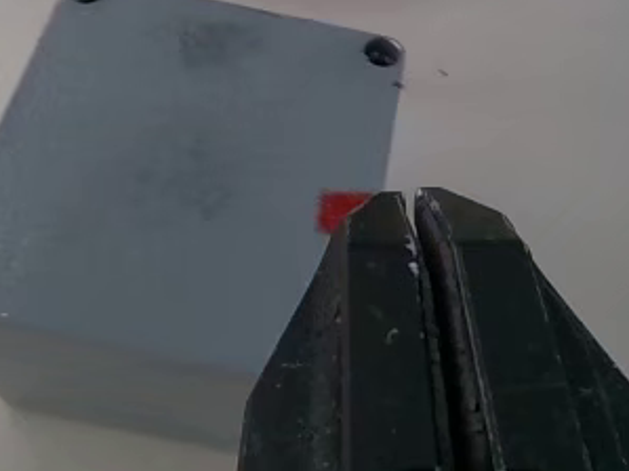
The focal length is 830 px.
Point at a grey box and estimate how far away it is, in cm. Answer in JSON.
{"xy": [127, 259], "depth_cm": 12.7}
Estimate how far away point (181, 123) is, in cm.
14.3
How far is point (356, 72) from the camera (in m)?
0.154
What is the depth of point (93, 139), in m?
0.139
